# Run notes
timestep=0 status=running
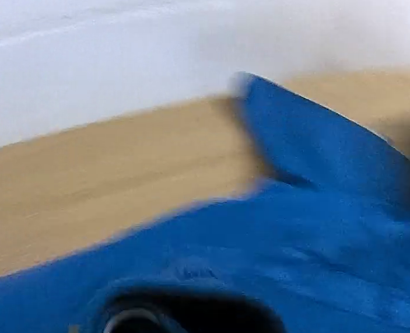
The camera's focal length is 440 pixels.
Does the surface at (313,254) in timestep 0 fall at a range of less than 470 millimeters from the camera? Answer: yes
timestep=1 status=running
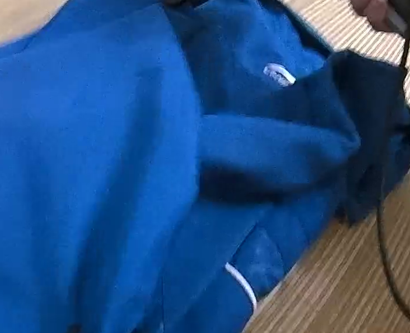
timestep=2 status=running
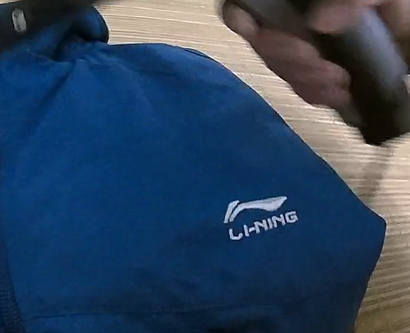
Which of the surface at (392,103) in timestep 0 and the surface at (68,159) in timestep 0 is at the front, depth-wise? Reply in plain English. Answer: The nearer one is the surface at (68,159) in timestep 0.
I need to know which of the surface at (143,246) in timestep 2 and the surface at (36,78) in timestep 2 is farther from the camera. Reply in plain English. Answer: The surface at (36,78) in timestep 2 is further.
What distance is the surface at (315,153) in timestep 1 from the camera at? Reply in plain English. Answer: 256 millimeters or so.
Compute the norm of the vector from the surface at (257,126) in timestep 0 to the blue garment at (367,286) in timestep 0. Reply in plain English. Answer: Just about 278 millimeters.
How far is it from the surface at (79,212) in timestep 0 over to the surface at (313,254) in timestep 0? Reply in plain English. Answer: Around 236 millimeters.
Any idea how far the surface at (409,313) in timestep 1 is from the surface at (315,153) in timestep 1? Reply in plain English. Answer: ~128 millimeters
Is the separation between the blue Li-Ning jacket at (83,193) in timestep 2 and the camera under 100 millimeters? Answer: no
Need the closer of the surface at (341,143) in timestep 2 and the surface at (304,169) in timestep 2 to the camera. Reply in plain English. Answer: The surface at (304,169) in timestep 2 is closer.
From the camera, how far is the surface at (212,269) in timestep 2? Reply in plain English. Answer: It's roughly 176 millimeters from the lens.
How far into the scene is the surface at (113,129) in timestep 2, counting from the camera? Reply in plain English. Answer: The surface at (113,129) in timestep 2 sits about 208 millimeters away.
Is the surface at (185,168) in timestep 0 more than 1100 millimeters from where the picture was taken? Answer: no
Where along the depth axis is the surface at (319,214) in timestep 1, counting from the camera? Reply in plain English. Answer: About 266 millimeters.
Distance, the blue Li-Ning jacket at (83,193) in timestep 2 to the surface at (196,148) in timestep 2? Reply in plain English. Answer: That's roughly 58 millimeters.
